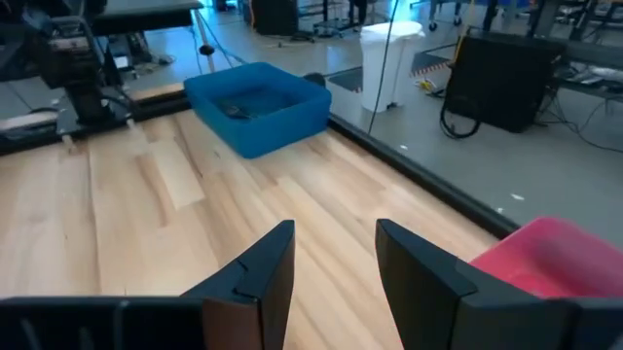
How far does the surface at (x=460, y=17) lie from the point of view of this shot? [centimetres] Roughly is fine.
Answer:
459 cm
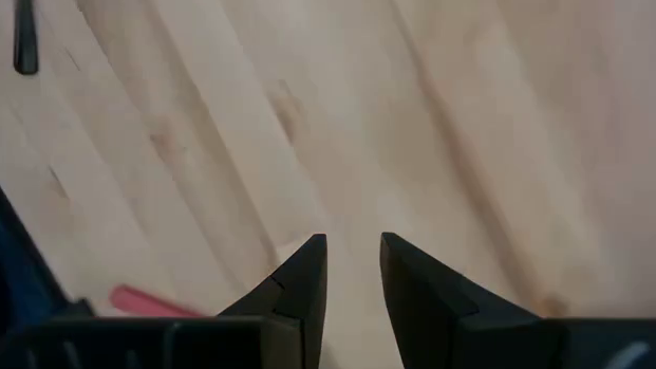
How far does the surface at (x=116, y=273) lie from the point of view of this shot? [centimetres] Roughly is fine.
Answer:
27 cm
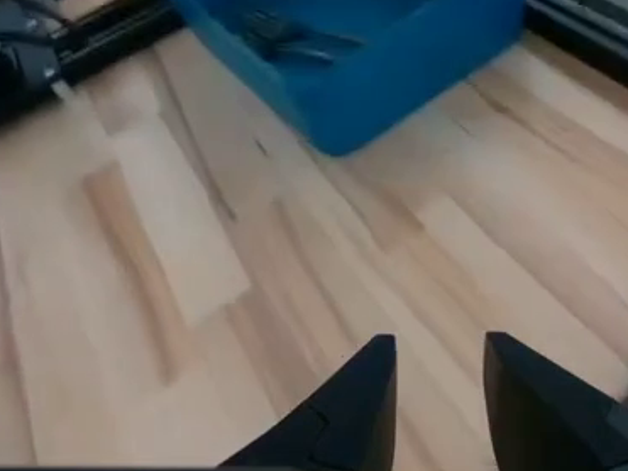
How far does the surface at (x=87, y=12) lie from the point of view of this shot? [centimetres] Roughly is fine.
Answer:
56 cm
